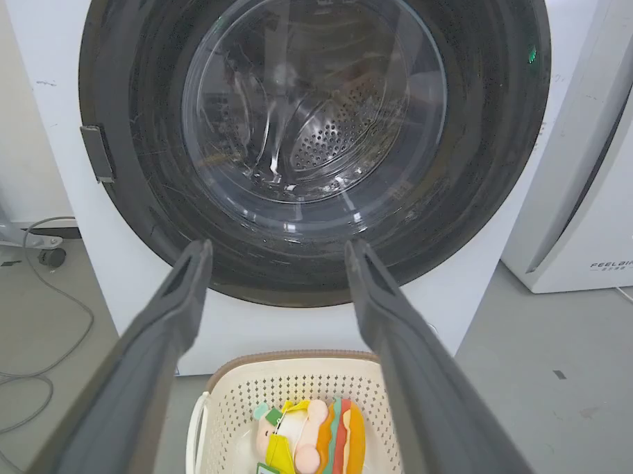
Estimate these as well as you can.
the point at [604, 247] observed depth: 801 millimetres.
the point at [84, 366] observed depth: 635 millimetres.
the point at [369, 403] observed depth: 557 millimetres.
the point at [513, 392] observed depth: 664 millimetres.
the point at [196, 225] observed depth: 410 millimetres.
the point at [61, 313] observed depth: 745 millimetres.
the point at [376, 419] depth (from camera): 544 millimetres.
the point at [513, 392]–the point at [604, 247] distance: 410 millimetres.
